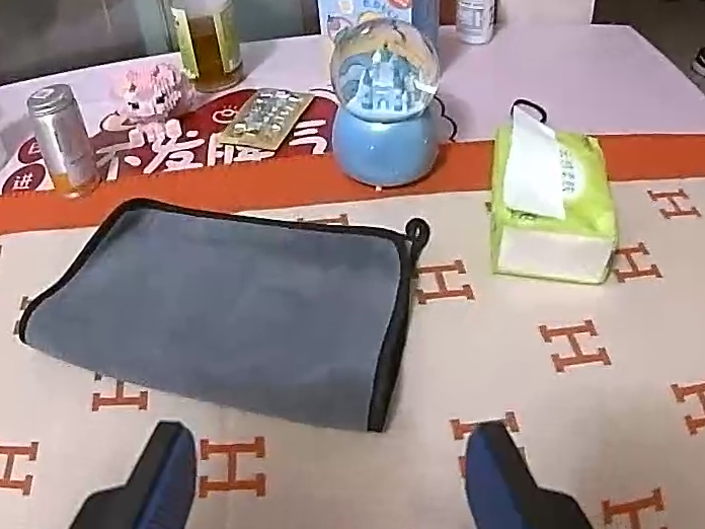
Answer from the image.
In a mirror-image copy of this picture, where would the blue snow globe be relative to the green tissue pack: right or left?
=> right
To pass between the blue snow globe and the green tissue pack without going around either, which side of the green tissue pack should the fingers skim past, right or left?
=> left
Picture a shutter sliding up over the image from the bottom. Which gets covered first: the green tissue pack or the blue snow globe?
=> the green tissue pack
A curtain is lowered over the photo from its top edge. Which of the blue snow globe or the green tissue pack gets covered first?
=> the blue snow globe
